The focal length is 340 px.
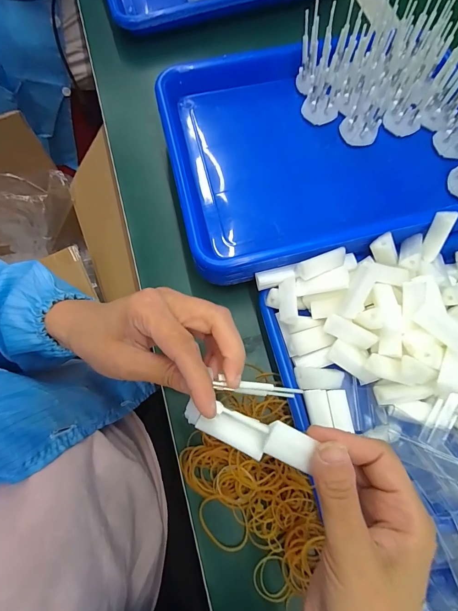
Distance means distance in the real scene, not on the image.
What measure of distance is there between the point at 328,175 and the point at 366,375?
0.221 metres

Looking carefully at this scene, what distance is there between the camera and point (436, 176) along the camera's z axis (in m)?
0.367

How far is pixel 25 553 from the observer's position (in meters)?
0.196

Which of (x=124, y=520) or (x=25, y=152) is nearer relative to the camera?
(x=124, y=520)

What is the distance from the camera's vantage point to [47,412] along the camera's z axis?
24.8 centimetres

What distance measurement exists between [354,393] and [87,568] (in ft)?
0.876

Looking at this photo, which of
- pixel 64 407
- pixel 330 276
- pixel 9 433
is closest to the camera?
pixel 9 433

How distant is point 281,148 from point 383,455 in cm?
32.7

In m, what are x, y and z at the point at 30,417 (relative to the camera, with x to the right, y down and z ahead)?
(-0.142, 0.081, 0.232)

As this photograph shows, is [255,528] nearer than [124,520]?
Yes

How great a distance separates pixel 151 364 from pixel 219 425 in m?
0.059

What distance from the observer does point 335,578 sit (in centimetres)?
16.0

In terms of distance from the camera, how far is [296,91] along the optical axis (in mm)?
404

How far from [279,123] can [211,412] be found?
1.114 ft

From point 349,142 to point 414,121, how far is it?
0.230 feet

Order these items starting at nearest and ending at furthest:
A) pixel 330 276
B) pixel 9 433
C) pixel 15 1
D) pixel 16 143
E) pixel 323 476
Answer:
pixel 323 476
pixel 9 433
pixel 330 276
pixel 16 143
pixel 15 1

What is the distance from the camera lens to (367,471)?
19.5 centimetres

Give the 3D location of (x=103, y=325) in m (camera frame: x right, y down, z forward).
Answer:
(-0.085, 0.015, 0.224)

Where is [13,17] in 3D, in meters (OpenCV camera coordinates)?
(-0.455, -0.599, 0.716)

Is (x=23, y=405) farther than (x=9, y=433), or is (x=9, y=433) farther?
(x=23, y=405)

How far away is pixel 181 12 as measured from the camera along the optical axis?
47.0 centimetres

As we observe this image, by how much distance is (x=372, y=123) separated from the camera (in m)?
0.362

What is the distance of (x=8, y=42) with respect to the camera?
0.746 meters
